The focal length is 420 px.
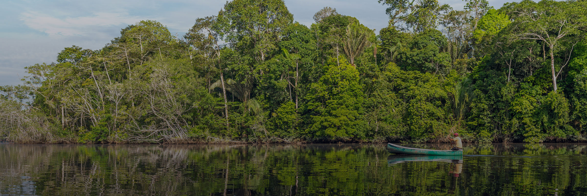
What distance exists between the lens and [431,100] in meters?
42.3

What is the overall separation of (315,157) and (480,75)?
24072 mm

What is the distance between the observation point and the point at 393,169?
1819 centimetres

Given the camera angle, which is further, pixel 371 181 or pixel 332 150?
pixel 332 150

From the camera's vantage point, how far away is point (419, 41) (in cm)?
4391

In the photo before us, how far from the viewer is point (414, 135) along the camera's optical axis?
41156 millimetres

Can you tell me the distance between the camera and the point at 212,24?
4928 centimetres

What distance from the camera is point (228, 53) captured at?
47.2 m

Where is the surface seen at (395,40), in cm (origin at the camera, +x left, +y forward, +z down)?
(-1146, 4734, -651)

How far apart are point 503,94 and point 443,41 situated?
9122mm

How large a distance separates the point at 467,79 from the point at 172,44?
34513 millimetres

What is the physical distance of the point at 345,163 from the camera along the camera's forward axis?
2131cm

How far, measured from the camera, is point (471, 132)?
41062 millimetres

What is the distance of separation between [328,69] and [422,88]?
9.62m

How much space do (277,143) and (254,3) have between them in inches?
627

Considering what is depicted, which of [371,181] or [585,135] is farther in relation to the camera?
[585,135]

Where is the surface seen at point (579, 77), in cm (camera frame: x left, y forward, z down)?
(-2411, 3547, -170)

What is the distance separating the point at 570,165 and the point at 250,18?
34938 mm

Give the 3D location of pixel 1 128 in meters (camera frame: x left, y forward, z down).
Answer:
(34.07, 49.16, 3.53)

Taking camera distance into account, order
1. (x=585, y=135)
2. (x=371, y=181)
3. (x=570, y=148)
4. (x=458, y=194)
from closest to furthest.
(x=458, y=194), (x=371, y=181), (x=570, y=148), (x=585, y=135)

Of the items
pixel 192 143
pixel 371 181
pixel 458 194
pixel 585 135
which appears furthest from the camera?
pixel 192 143

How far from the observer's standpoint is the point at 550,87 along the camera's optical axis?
38219 millimetres

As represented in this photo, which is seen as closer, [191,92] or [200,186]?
[200,186]
